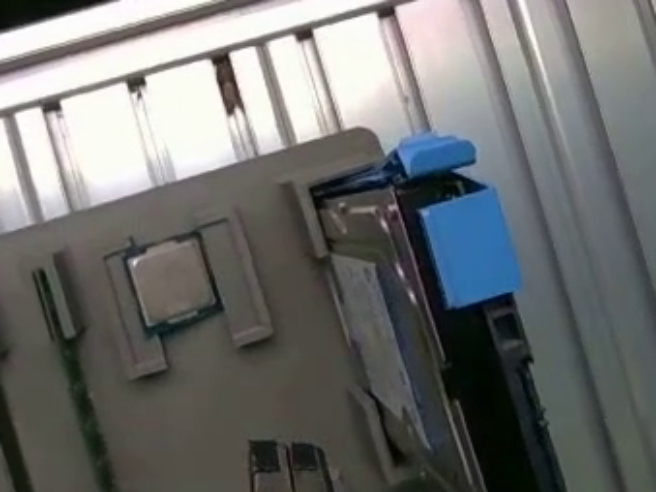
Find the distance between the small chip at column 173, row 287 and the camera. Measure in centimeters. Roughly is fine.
33
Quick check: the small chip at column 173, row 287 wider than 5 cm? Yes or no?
No
